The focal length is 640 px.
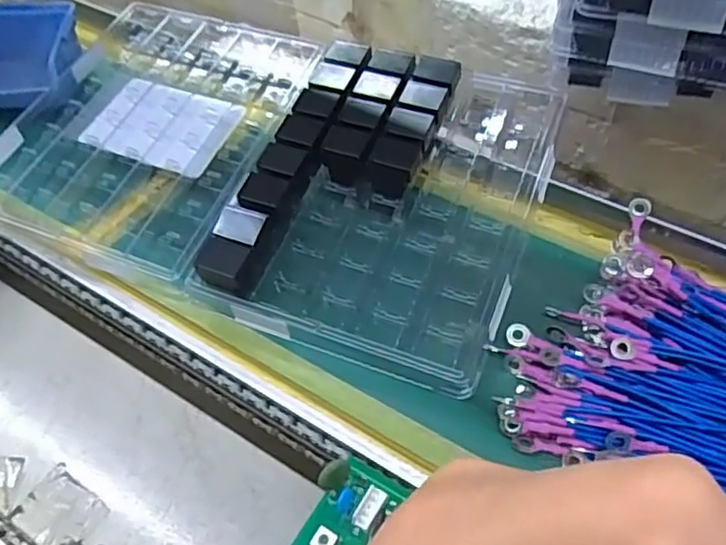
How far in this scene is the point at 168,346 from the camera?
0.385 meters

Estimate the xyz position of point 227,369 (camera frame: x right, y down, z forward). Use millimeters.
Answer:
(-77, 55, 367)

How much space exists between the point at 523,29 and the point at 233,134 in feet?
0.710

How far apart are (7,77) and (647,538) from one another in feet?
2.014

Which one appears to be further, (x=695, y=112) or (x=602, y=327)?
(x=695, y=112)

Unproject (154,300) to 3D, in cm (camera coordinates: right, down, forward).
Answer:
(-12.4, 1.6, 38.6)

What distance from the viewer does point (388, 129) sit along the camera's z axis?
394 mm

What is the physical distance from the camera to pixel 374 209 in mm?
400

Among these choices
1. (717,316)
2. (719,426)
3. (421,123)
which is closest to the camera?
(719,426)

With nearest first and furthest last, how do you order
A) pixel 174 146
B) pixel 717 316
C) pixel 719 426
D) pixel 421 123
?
1. pixel 719 426
2. pixel 717 316
3. pixel 421 123
4. pixel 174 146

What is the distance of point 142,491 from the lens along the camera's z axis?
1.435 feet

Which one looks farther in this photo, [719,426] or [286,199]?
[286,199]

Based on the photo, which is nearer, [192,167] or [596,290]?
[596,290]

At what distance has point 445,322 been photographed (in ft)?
1.158

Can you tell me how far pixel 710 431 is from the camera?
30.8 cm

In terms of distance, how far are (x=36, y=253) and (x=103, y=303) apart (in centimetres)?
6.8

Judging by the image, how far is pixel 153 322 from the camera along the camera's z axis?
0.386m

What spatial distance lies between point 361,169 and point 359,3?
184 mm

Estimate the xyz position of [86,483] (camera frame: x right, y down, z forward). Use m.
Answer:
(-0.187, 0.143, 0.442)

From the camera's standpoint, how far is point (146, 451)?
45.4 centimetres

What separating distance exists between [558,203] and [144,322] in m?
0.269

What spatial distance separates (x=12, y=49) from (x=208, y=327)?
0.342 meters

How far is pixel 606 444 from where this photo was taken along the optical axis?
30.6 centimetres
